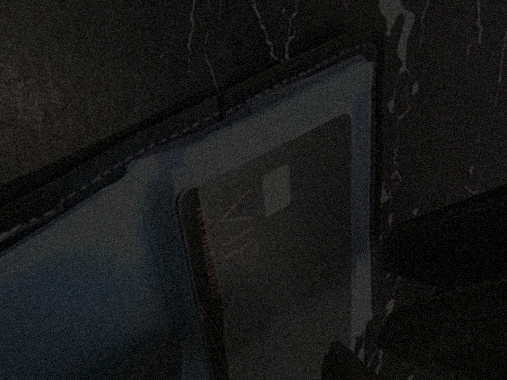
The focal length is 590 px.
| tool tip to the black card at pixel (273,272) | 2.1 centimeters |
